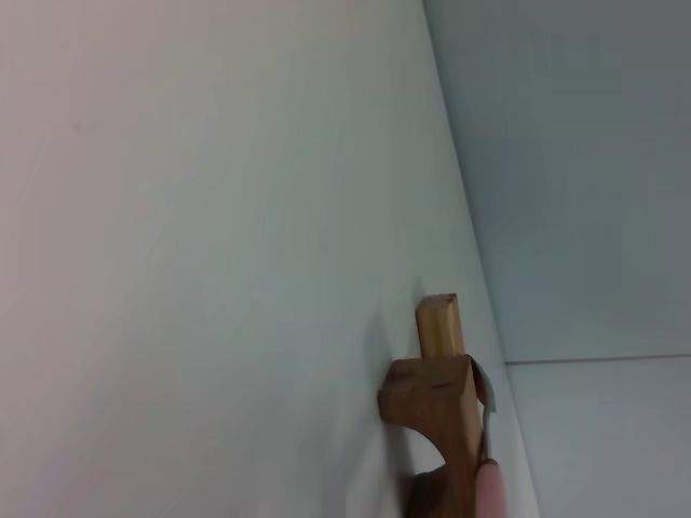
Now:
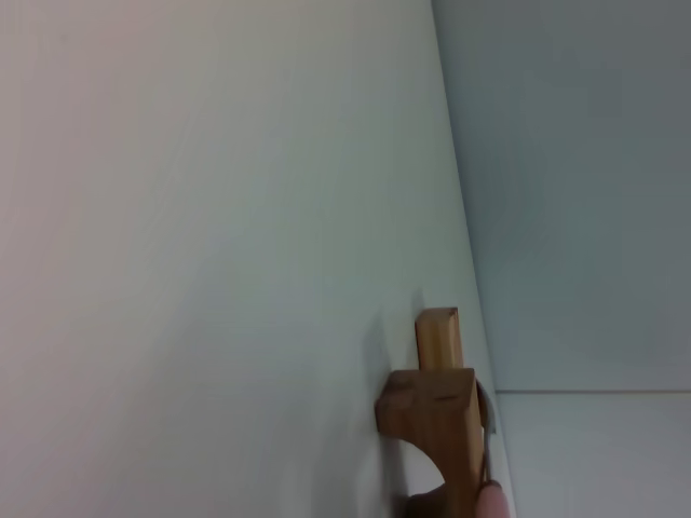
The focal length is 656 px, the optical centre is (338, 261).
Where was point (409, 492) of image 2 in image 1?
[416, 471]
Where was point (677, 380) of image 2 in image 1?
[683, 345]
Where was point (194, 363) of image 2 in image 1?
[204, 381]
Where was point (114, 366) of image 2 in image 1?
[135, 394]
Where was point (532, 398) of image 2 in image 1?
[542, 369]
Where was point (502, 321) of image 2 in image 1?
[508, 296]
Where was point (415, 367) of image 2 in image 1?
[416, 355]
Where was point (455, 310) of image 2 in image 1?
[453, 296]
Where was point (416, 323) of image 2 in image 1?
[416, 311]
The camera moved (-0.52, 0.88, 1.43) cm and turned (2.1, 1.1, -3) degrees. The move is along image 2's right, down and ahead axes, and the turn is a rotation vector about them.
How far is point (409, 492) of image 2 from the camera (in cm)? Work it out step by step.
Match in image 1: (416, 471)
Lens distortion: small
Corrected for the turn = (416, 471) rotated by (-2.1, -1.1, 3) degrees = (392, 501)
Disparity in x = 392 - 409 = -17 px
Pixels from centre = 392 - 338 = 54 px
Depth = (focal length * move right - pixels from centre * move ahead) / disparity = (656 * (-0.52) - 54 * 1.43) / (-17) = (-341.12 - 77.22) / (-17) = -418.34 / (-17) = 24.6 cm
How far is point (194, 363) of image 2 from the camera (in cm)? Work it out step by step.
Match in image 1: (204, 381)
Lens distortion: small
Corrected for the turn = (204, 381) rotated by (-2.1, -1.1, 3) degrees = (183, 399)
Disparity in y = 399 - 363 = 36 px
Pixels from centre = 399 - 261 = 138 px
Depth = (focal length * move down - pixels from centre * move ahead) / disparity = (656 * 0.88 - 138 * 1.43) / 36 = (577.28 - 197.34) / 36 = 379.94 / 36 = 10.6 cm
